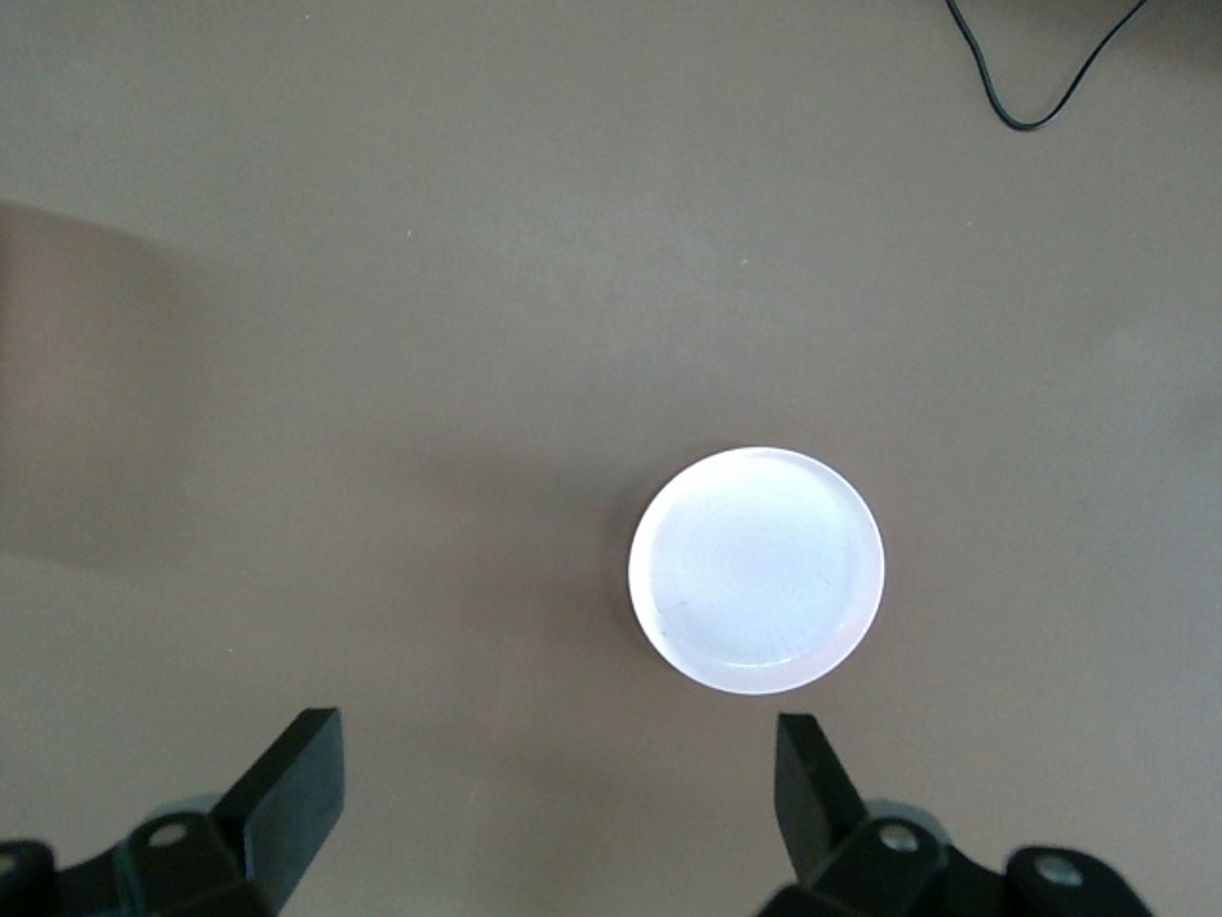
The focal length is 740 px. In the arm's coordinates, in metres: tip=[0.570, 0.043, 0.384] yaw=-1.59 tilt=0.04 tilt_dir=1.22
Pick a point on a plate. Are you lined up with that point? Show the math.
Plate: at (757, 549)
Spot straight below the gripper: (613, 487)
Offset right in the image ~ 0.106 m
Offset up in the image ~ -0.047 m
Image right, in the arm's axes = (cos(yaw), sin(yaw)) = (cos(-1.59), sin(-1.59)) = (-0.019, -1.000)
Image up, in the arm's axes = (-sin(yaw), cos(yaw)) = (1.000, -0.019)
Move = offset right * image right + offset up * image up = 0.106 * (-0.019, -1.000) + (-0.047) * (1.000, -0.019) = (-0.049, -0.105) m
Target = tip + move = (0.570, 0.043) + (-0.049, -0.105) = (0.521, -0.062) m
Distance to move = sqrt((-0.049)**2 + (-0.105)**2) = 0.116 m
Lined up (within 0.02 m)? 0.116 >= 0.02, so no
